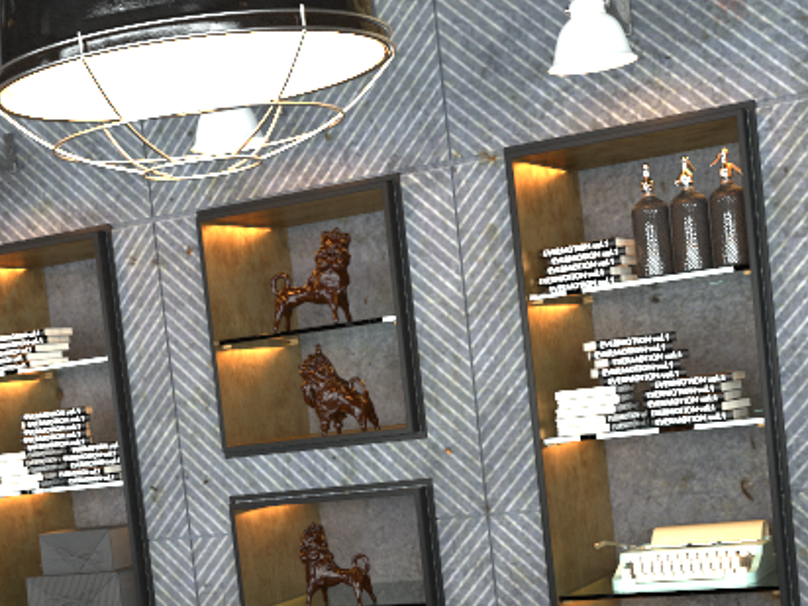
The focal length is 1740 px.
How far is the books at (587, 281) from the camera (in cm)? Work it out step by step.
Edges: (539, 281), (635, 281)
Real size ≈ 30.1 cm
Size in pixels = 635 − 539 = 96 px
Depth = focal length × real size ÷ size in pixels = 1740 × 30.1 ÷ 96 = 545.6 cm
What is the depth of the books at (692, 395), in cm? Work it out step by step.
Edges: (646, 392), (752, 399)
Real size ≈ 32.6 cm
Size in pixels = √((752 − 646)² + (399 − 392)²) = 106 px
Depth = focal length × real size ÷ size in pixels = 1740 × 32.6 ÷ 106 = 535.1 cm
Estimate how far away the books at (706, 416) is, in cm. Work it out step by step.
Edges: (647, 409), (753, 414)
Real size ≈ 32.4 cm
Size in pixels = √((753 − 647)² + (414 − 409)²) = 106 px
Depth = focal length × real size ÷ size in pixels = 1740 × 32.4 ÷ 106 = 531.8 cm
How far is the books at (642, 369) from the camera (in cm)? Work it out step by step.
Edges: (591, 374), (678, 364)
Real size ≈ 27.0 cm
Size in pixels = √((678 − 591)² + (374 − 364)²) = 88 px
Depth = focal length × real size ÷ size in pixels = 1740 × 27.0 ÷ 88 = 533.9 cm
